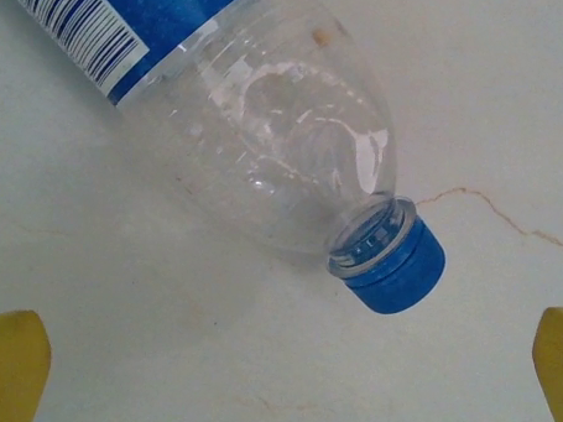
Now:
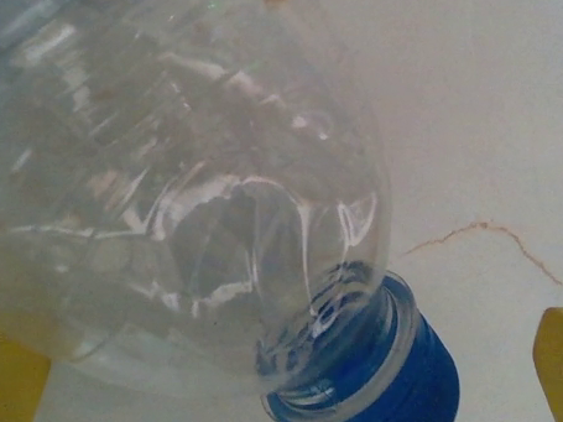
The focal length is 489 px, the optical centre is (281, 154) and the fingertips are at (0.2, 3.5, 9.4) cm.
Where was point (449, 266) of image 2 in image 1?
[440, 216]
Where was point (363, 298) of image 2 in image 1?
[383, 203]
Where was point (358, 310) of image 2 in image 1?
[380, 208]
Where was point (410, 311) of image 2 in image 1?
[412, 212]
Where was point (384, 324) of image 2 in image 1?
[396, 218]
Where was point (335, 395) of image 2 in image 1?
[368, 258]
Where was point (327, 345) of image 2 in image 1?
[359, 228]
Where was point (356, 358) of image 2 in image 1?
[378, 236]
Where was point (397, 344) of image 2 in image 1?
[403, 227]
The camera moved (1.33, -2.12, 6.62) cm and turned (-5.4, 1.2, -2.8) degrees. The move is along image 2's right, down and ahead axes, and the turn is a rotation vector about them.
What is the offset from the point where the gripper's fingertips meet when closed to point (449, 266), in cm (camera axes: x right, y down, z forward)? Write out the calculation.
In image 1: (440, 216)
Lens distortion: small
Without the rotation = (440, 216) rotated by (5.4, -1.2, 2.8) degrees = (425, 177)
Disparity in y = 177 - 266 = -89 px
Pixels from centre = 177 - 154 = 23 px
Depth = (focal length × move down - pixels from centre × move ahead) / disparity = (489 × (-2.12) - 23 × 6.62) / (-89) = (-1036.68 - 152.26) / (-89) = -1188.94 / (-89) = 13.4 cm
Right of the camera = (x - centre x) × depth / focal length = (449 - 281) × 13.4 / 489 = 4.6 cm
Down from the camera = (y - centre y) × depth / focal length = (266 - 154) × 13.4 / 489 = 3.1 cm
Offset = (right, down, depth) - fingertips = (4.6, 3.1, 13.4) - (0.2, 3.5, 9.4) = (4.4, -0.4, 4.0) cm
Between the fingers? no
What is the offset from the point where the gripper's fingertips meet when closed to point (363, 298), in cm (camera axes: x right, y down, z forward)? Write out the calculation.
In image 1: (383, 203)
Lens distortion: small
Without the rotation = (383, 203) rotated by (5.4, -1.2, 2.8) degrees = (370, 161)
Disparity in y = 161 - 298 = -137 px
Pixels from centre = 161 - 154 = 7 px
Depth = (focal length × move down - pixels from centre × move ahead) / disparity = (489 × (-2.12) - 7 × 6.62) / (-137) = (-1036.68 - 46.34) / (-137) = -1083.02 / (-137) = 7.9 cm
Right of the camera = (x - centre x) × depth / focal length = (363 - 281) × 7.9 / 489 = 1.3 cm
Down from the camera = (y - centre y) × depth / focal length = (298 - 154) × 7.9 / 489 = 2.3 cm
Offset = (right, down, depth) - fingertips = (1.3, 2.3, 7.9) - (0.2, 3.5, 9.4) = (1.1, -1.2, -1.5) cm
Between the fingers? maybe
